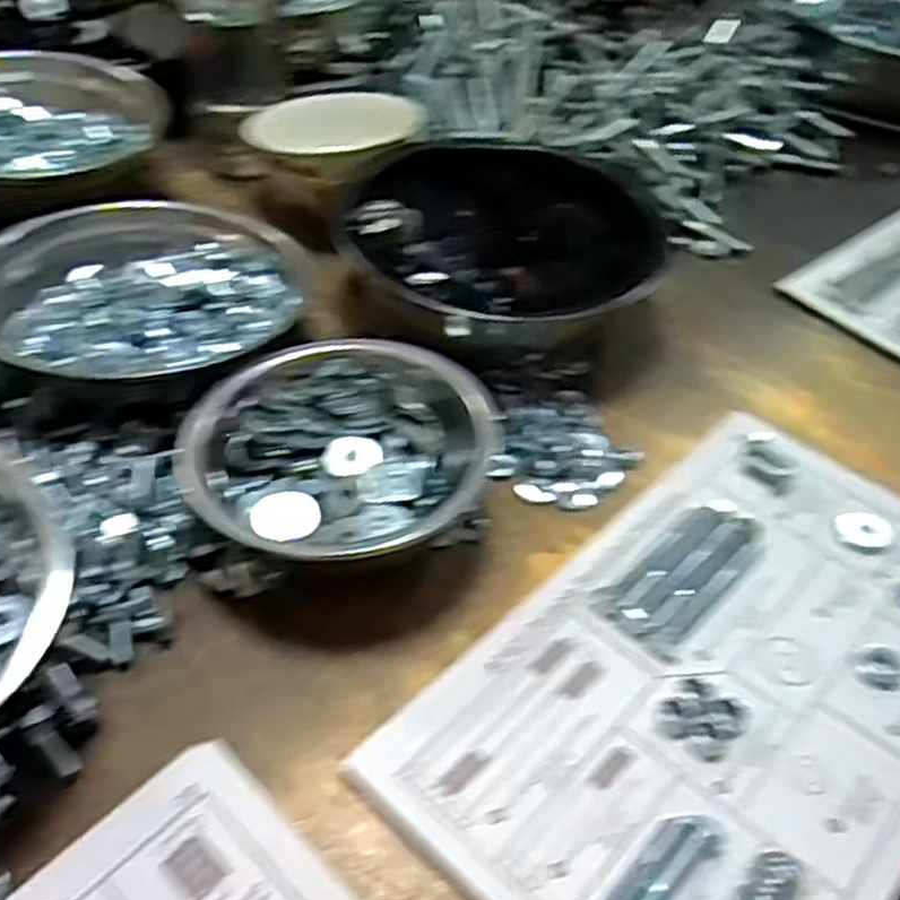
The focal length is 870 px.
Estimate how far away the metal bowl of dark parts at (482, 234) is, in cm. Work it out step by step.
Opposite edges: (335, 246), (668, 246)
Actual size ≈ 26.2 cm
Size in the image = 668 - 335 = 333 px
Depth = focal length · actual size / size in the image = 870 · 26.2 / 333 = 68.5 cm
